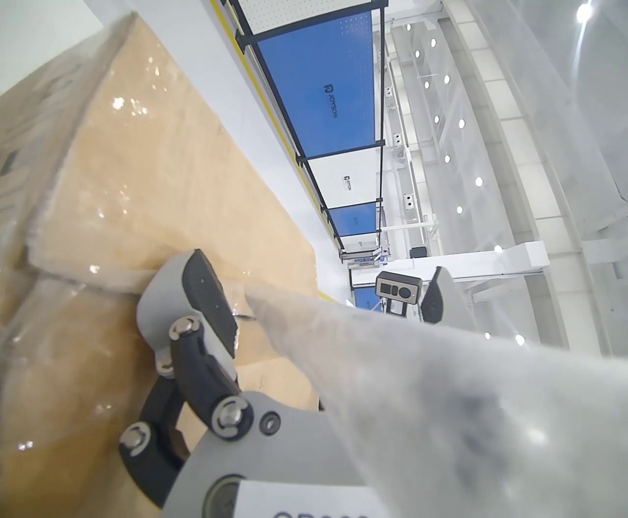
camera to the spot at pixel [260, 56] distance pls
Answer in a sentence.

The camera is 1.91 metres from the spot at pixel [260, 56].

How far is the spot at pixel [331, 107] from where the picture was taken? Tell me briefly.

About 2.40 metres.

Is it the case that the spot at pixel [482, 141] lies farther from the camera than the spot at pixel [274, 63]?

Yes

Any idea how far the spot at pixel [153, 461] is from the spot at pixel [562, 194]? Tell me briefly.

Somewhere around 6.62 metres.

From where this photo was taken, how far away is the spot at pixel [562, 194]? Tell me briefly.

Depth: 4.33 metres.

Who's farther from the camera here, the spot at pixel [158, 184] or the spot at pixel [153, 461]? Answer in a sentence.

The more distant is the spot at pixel [158, 184].

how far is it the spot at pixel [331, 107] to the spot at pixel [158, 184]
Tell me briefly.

Approximately 2.78 metres.

